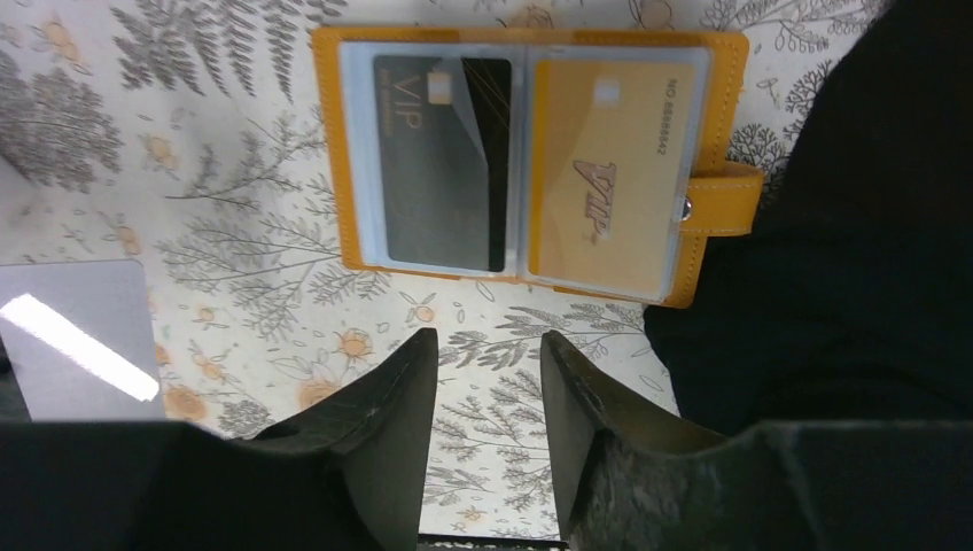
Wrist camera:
**Question:** What distance separates the black cloth @ (822, 333) from the camera? Reply in plain English.
**Answer:** In this image, the depth of the black cloth @ (822, 333) is roughly 176 mm.

**Question:** Confirm or deny: the dark card @ (444, 96) is wider than 29 mm. (yes/no)
**Answer:** yes

**Question:** Determine the length of the dark card @ (444, 96). Reply in plain English.
**Answer:** The physical length of the dark card @ (444, 96) comes to roughly 83 mm.

